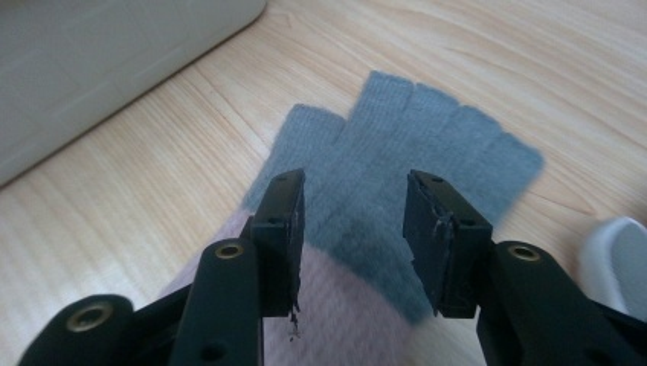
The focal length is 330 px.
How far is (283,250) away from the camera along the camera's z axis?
0.071 meters

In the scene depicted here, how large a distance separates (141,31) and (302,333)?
0.512 feet

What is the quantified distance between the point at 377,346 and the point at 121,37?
0.169 metres

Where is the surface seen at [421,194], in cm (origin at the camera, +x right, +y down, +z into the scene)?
(2.6, 0.3, 8.7)

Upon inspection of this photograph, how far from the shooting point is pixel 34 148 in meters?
0.158

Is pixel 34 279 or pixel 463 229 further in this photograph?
pixel 34 279

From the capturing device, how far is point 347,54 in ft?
0.643

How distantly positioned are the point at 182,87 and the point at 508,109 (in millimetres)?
179

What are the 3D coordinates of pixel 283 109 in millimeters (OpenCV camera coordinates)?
(-21, -40, 178)

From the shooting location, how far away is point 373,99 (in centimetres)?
17.1

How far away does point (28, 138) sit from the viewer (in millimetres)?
153

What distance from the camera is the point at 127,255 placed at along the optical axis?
0.470ft

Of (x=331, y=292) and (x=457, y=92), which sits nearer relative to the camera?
(x=331, y=292)

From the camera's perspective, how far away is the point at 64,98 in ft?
0.501

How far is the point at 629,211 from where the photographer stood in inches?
5.69

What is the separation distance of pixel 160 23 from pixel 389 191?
13.8 centimetres

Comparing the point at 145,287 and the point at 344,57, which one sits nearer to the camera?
the point at 145,287
